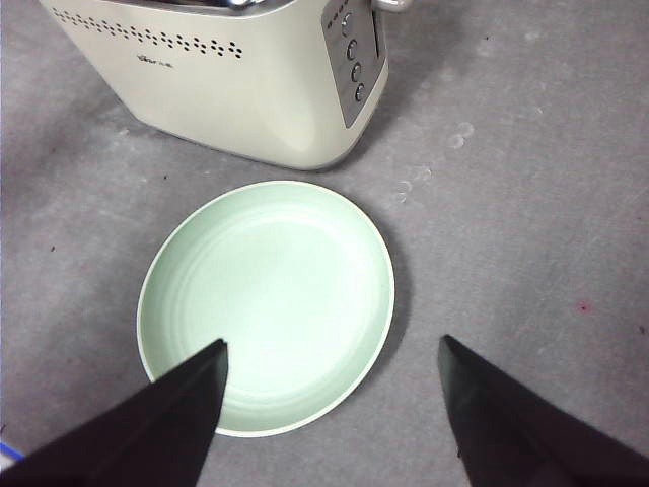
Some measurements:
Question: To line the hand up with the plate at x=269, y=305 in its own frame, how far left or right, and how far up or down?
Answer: 5.0 cm left / 10.5 cm down

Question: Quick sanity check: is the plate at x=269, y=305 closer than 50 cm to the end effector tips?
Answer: yep

